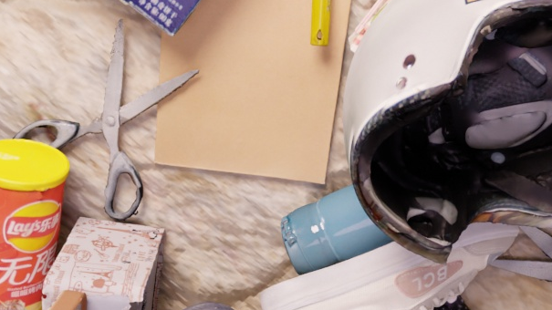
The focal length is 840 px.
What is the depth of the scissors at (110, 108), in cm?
70.0
